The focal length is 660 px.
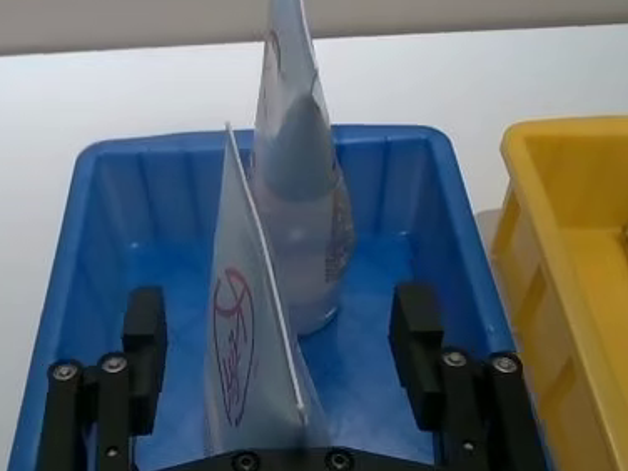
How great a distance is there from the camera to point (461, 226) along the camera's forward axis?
297 mm

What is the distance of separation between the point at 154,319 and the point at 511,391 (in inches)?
3.37

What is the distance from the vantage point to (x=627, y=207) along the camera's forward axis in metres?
0.378

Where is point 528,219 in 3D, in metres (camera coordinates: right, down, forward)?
(0.096, -0.007, 0.305)

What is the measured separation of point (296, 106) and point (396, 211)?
0.174 m

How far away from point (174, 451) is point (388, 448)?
9.7cm

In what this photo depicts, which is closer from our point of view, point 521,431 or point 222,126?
point 521,431

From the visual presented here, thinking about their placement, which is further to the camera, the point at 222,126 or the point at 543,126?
the point at 222,126

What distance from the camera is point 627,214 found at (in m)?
0.381

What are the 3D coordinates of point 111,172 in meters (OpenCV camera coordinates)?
(-0.109, -0.034, 0.345)

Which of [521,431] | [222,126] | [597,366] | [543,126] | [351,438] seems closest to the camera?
[521,431]

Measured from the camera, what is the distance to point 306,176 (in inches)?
9.24

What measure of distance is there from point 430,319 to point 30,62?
41.7 centimetres

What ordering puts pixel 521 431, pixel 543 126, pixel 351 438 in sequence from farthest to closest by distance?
1. pixel 543 126
2. pixel 351 438
3. pixel 521 431

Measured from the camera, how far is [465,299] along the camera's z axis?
0.282 m

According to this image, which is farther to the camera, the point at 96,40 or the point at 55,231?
the point at 96,40

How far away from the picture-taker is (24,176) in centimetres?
40.7

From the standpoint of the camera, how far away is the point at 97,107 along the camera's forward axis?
445 mm

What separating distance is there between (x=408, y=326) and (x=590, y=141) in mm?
221

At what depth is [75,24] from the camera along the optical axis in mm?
445

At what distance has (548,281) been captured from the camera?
0.282 m

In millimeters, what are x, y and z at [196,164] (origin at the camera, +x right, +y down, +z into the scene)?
(-63, -38, 345)

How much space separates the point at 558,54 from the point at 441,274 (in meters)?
0.279
